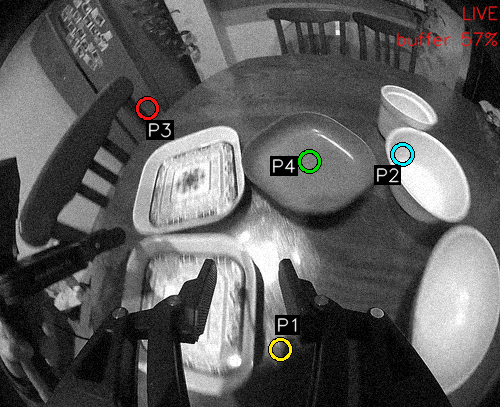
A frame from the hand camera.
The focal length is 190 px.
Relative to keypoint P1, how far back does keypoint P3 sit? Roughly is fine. Along the viewing axis, keypoint P3 lies beyond keypoint P1 by 30 inches.
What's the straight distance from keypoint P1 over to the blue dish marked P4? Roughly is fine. Between keypoint P1 and the blue dish marked P4, the distance is 8 inches.
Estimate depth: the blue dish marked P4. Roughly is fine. The estimated depth of the blue dish marked P4 from the camera is 8 inches.
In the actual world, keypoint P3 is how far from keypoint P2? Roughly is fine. The distance of keypoint P3 from keypoint P2 is about 47 inches.
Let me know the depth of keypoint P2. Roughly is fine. Seen from the camera, keypoint P2 lies at a depth of 6 inches.
